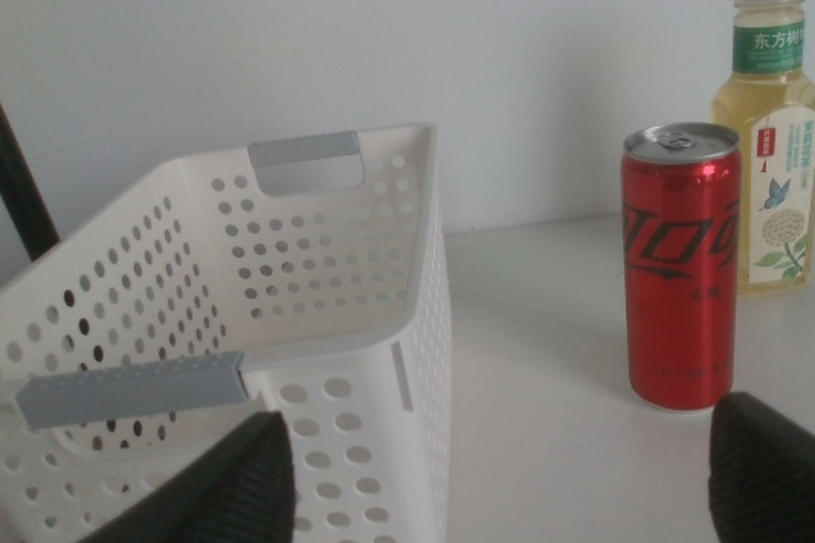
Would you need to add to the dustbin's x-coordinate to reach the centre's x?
yes
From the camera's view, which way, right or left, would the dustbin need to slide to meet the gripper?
right
